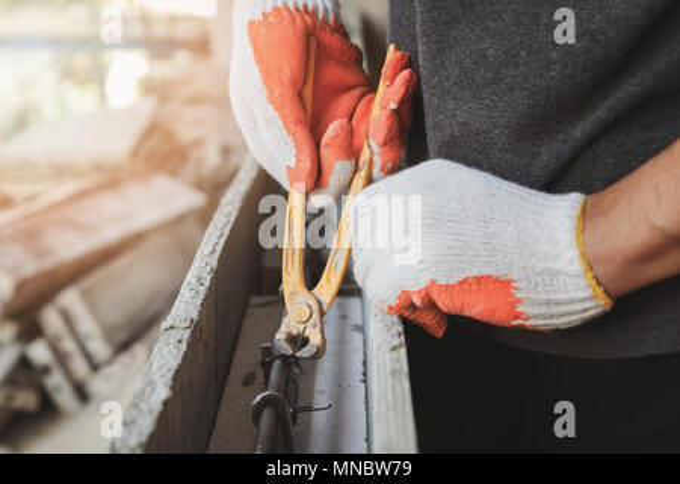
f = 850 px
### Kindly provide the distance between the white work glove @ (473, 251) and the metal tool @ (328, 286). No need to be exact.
Roughly 14 centimeters in a straight line.

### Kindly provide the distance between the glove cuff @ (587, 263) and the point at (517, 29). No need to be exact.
Roughly 18 centimeters in a straight line.

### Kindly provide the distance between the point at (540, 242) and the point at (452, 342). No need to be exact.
Roughly 16 centimeters in a straight line.

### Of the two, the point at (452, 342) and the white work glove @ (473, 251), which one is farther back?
That would be the point at (452, 342).

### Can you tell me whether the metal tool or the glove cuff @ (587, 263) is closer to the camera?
Closer: the glove cuff

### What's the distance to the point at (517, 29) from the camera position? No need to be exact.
Depth: 62 centimeters.

